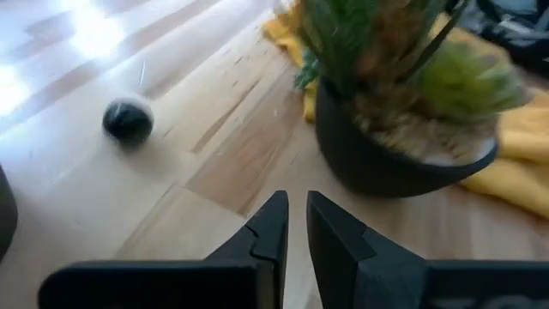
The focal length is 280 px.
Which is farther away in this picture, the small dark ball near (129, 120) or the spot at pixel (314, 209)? The small dark ball near (129, 120)
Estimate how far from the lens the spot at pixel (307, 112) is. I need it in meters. 0.208 m
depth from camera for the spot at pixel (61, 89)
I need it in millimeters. 171 mm
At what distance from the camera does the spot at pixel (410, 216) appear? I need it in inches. 6.9 in
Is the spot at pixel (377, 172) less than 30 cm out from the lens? Yes
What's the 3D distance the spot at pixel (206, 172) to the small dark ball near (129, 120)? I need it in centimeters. 5.0 cm
